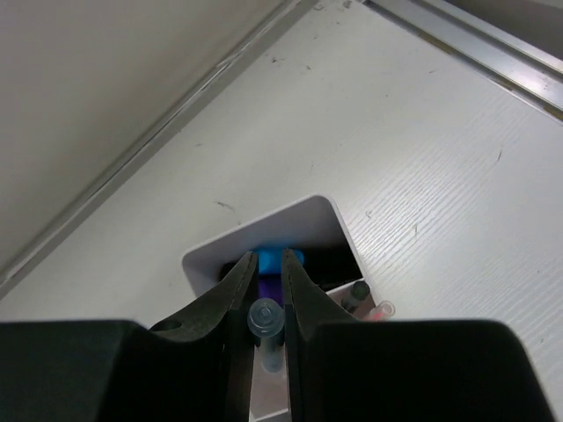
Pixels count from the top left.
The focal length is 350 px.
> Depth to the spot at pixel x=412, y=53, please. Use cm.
34.3
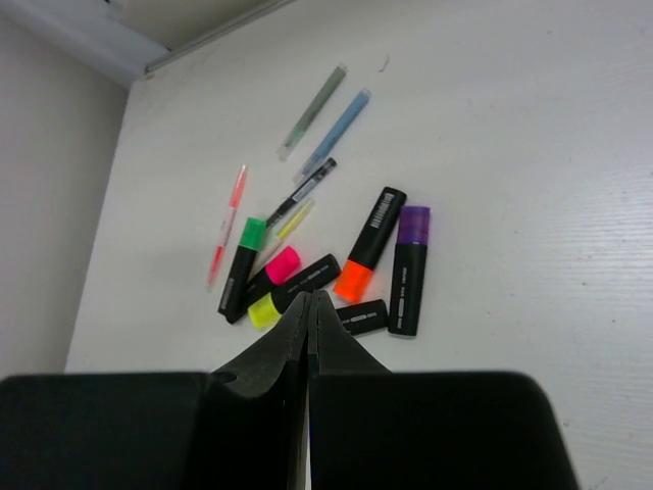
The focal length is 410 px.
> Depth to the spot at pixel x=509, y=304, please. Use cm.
28.8
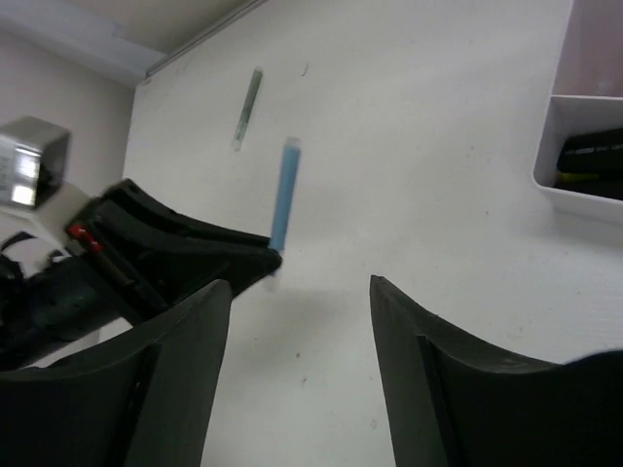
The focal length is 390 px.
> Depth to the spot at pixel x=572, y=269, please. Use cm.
26.9
